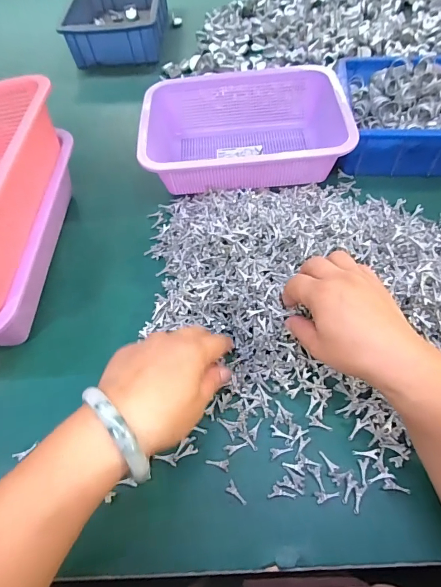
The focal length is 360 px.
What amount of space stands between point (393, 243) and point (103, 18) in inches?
30.69

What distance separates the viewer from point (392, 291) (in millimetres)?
341

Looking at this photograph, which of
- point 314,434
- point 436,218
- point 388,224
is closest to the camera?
point 314,434

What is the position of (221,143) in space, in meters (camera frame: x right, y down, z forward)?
(0.002, -0.234, 0.555)

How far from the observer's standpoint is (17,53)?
0.69 m

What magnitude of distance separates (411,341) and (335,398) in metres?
0.11

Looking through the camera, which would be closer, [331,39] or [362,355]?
[362,355]

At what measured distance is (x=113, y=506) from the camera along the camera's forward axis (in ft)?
0.98

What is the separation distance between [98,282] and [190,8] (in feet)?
2.25

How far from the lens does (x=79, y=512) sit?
20.3 centimetres

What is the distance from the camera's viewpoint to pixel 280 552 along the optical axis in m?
0.28

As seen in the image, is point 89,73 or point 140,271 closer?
point 140,271

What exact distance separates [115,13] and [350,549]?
98.0cm

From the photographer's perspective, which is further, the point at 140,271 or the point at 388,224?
the point at 140,271

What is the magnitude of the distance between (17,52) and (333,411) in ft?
2.78

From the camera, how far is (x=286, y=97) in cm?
55.9

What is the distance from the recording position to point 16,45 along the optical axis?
27.66 inches

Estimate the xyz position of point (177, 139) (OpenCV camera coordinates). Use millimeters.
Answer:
(-66, -238, 548)

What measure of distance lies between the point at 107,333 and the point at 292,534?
26.1cm

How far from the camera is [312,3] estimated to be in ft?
2.31

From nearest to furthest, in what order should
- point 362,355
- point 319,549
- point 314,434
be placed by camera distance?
point 362,355 < point 319,549 < point 314,434

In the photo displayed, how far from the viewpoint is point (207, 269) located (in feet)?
1.30

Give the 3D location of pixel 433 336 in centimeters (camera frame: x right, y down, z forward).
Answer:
(20.3, 4.1, 33.9)
